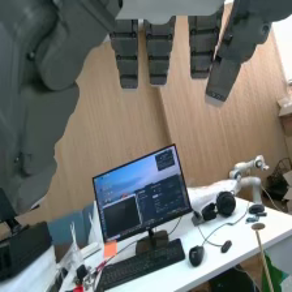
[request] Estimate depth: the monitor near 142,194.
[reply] 1074 mm
